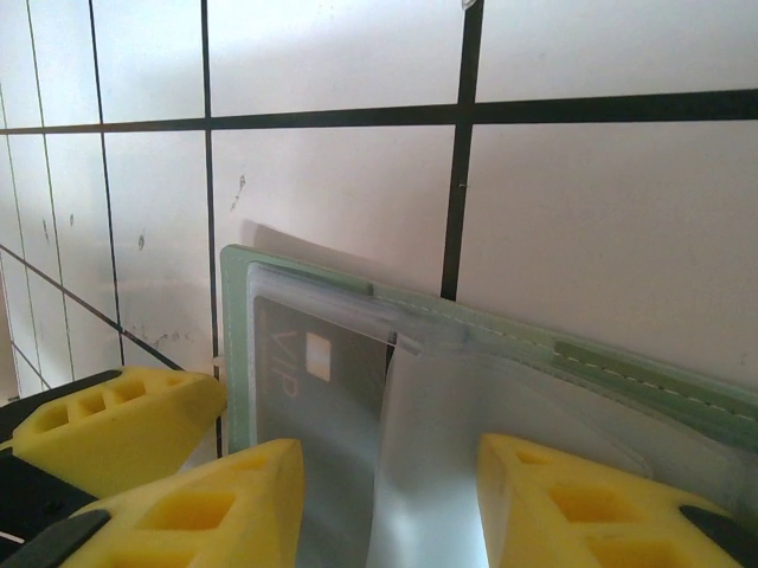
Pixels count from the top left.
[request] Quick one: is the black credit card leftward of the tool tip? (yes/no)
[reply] yes
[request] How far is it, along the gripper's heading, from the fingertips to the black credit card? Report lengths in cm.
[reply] 2.8 cm
